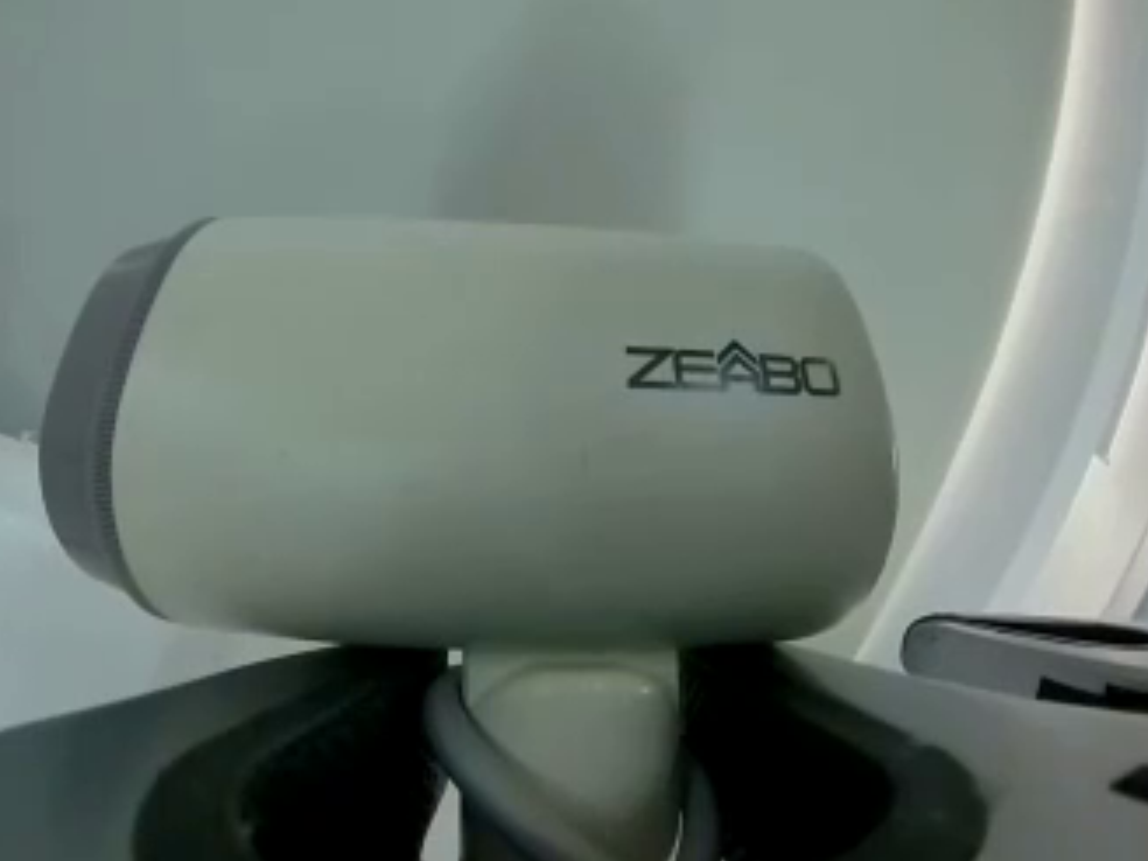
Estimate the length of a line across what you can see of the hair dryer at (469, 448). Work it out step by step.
Physical size ≈ 5.8 cm
Edge pixels: (461, 647), (478, 227)
Size in the image = √((478 − 461)² + (647 − 227)²) = 420 px
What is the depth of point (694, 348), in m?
0.07
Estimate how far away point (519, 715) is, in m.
0.07
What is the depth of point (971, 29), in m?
0.57
